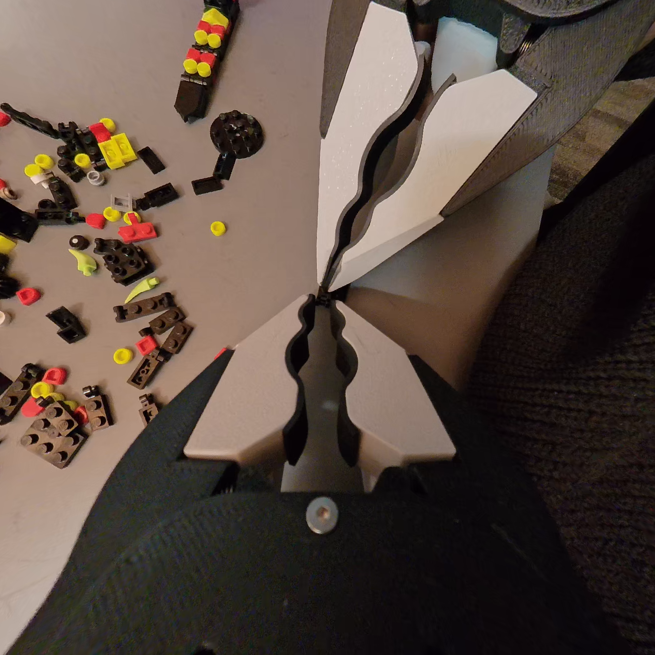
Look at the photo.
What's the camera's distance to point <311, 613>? 4.0 centimeters.
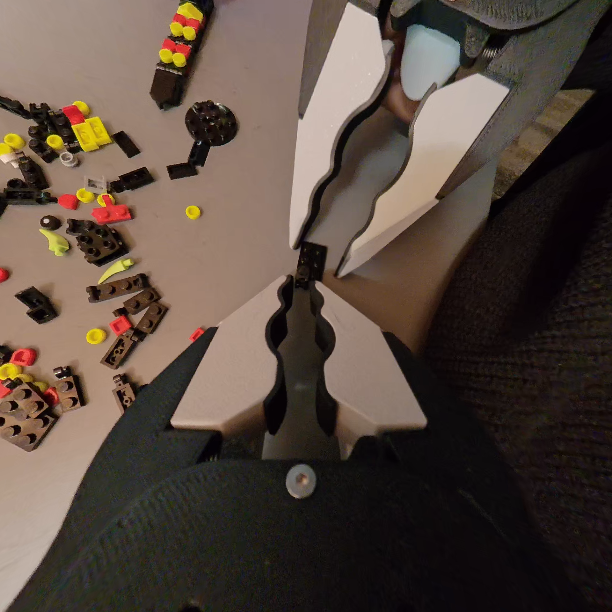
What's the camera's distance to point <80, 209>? 14.6 centimeters.
